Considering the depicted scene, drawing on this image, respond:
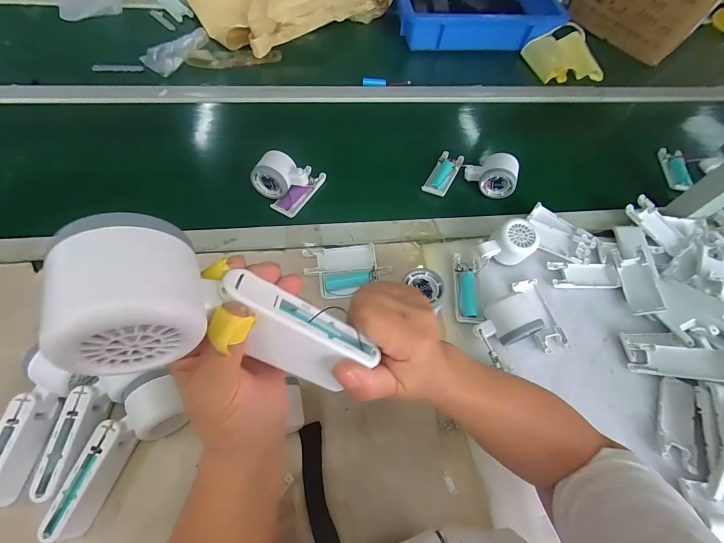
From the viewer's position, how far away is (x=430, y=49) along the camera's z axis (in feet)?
2.516

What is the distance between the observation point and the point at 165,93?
642 millimetres

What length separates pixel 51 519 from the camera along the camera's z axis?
31.0cm

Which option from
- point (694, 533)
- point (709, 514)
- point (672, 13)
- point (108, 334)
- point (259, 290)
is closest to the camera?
point (108, 334)

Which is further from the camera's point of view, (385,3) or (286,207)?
(385,3)

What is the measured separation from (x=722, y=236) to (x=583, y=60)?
0.493 m

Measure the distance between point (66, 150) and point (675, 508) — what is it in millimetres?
1145

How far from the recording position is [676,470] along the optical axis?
38.8 centimetres

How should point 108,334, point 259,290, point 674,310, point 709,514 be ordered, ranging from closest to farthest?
1. point 108,334
2. point 259,290
3. point 709,514
4. point 674,310

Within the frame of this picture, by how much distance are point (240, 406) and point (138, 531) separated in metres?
0.294

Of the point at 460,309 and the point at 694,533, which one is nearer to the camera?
the point at 694,533

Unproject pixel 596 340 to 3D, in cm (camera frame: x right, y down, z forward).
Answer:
(32.4, 9.5, 46.6)

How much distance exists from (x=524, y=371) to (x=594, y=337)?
0.127 metres

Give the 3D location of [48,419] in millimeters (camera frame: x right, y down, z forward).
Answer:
(-340, 161, 367)

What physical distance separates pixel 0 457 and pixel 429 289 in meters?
0.481

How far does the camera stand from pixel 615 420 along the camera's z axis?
0.418 meters

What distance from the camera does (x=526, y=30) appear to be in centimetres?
76.5

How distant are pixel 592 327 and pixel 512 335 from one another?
0.443 ft

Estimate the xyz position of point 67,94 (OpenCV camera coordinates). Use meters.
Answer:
(-0.574, -0.345, 0.658)

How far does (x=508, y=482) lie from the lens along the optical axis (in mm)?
362

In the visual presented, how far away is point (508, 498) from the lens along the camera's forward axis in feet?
1.180

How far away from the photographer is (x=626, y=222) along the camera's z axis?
549 mm

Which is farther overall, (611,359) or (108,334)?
(611,359)
